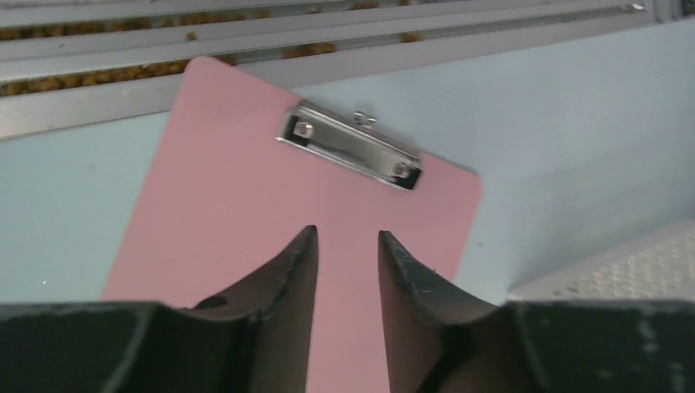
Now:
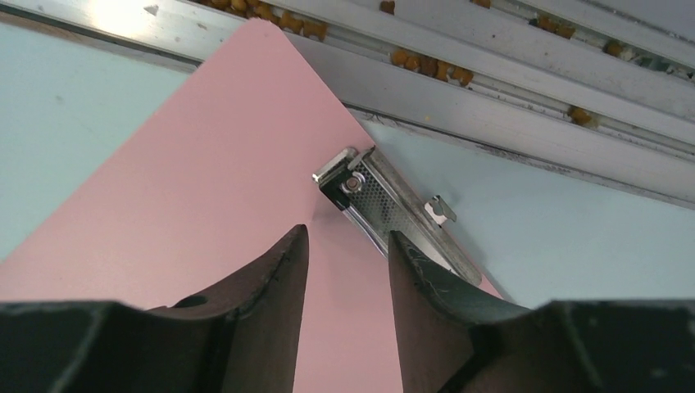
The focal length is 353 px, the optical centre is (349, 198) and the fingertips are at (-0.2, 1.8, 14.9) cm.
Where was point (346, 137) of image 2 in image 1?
[284, 103]
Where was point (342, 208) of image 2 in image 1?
[304, 145]
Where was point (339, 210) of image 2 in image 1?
[303, 148]
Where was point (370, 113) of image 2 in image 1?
[291, 85]
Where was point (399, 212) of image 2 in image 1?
[343, 134]
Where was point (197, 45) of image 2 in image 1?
[162, 101]
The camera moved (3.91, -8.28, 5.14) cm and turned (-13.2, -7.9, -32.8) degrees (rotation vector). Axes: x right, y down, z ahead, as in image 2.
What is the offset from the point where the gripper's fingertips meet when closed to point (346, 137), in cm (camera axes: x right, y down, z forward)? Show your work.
Match in image 1: (284, 103)
Lens distortion: small
Corrected for the turn = (284, 103) rotated by (13.2, 7.9, 32.8) degrees = (419, 5)
Disparity in y = 5 - 137 = -132 px
Pixels from centre = 5 - 198 = -193 px
Depth = (focal length * move down - pixels from centre * move ahead) / disparity = (353 * (-8.28) - (-193) * 5.14) / (-132) = (-2922.84 - (-992.02)) / (-132) = -1930.82 / (-132) = 14.6 cm
Right of the camera = (x - centre x) * depth / focal length = (346 - 349) * 14.6 / 353 = -0.1 cm
Down from the camera = (y - centre y) * depth / focal length = (137 - 198) * 14.6 / 353 = -2.5 cm
From the fingertips = (right, down, depth) - fingertips = (-0.1, -2.5, 14.6) - (-0.2, 1.8, 14.9) = (0.1, -4.3, -0.3) cm
Between the fingers? no
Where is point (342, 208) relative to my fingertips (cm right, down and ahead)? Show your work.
Match in image 1: (304, 145)
Lens distortion: small
Corrected for the turn = (304, 145) rotated by (13.2, 7.9, 32.8) degrees = (411, 58)
Disparity in y = 58 - 208 = -150 px
Pixels from centre = 58 - 198 = -140 px
Depth = (focal length * move down - pixels from centre * move ahead) / disparity = (353 * (-8.28) - (-140) * 5.14) / (-150) = (-2922.84 - (-719.6)) / (-150) = -2203.24 / (-150) = 14.7 cm
Right of the camera = (x - centre x) * depth / focal length = (342 - 349) * 14.7 / 353 = -0.3 cm
Down from the camera = (y - centre y) * depth / focal length = (208 - 198) * 14.7 / 353 = 0.4 cm
From the fingertips = (right, down, depth) - fingertips = (-0.3, 0.4, 14.7) - (-0.2, 1.8, 14.9) = (-0.1, -1.4, -0.2) cm
Between the fingers? maybe
